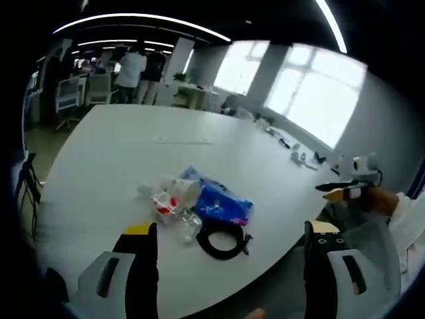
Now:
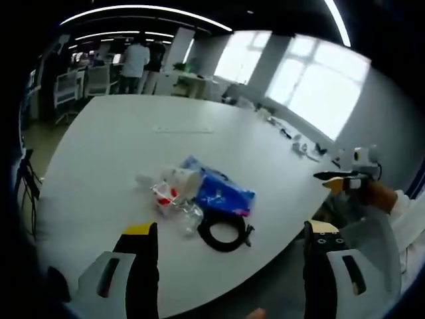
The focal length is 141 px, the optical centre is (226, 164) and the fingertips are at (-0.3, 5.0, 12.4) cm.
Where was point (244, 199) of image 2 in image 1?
[242, 209]
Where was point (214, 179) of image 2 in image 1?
[212, 190]
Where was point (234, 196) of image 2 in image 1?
[232, 206]
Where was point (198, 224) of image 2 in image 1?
[197, 233]
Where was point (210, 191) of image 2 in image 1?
[209, 201]
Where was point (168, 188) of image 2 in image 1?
[168, 197]
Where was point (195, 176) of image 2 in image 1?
[194, 186]
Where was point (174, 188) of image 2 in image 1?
[174, 197]
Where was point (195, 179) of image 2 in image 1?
[194, 189]
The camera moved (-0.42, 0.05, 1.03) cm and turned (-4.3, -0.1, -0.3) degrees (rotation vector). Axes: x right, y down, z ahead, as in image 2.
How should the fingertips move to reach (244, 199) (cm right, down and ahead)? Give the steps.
Same point in image 1: (242, 209)
Lens distortion: small
Without the rotation = (242, 209) rotated by (4.3, 0.1, 0.3) degrees = (242, 198)
Shift in x = 242 - 244 = -2 px, too small to triangulate
Depth ≈ 32.9 cm
Right of the camera ≈ 4.3 cm
Down from the camera ≈ 8.4 cm
Offset = (right, down, depth) - fingertips = (4.3, 8.4, 32.9) - (-0.3, 5.0, 12.4) = (4.6, 3.4, 20.5) cm
Between the fingers? no
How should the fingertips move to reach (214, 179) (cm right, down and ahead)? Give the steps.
Same point in image 1: (212, 190)
Lens distortion: small
Without the rotation = (212, 190) rotated by (4.3, 0.1, 0.3) degrees = (212, 179)
Shift in x = 212 - 214 = -2 px, too small to triangulate
Depth ≈ 33.4 cm
Right of the camera ≈ -3.0 cm
Down from the camera ≈ 3.6 cm
Offset = (right, down, depth) - fingertips = (-3.0, 3.6, 33.4) - (-0.3, 5.0, 12.4) = (-2.7, -1.4, 21.0) cm
Between the fingers? no
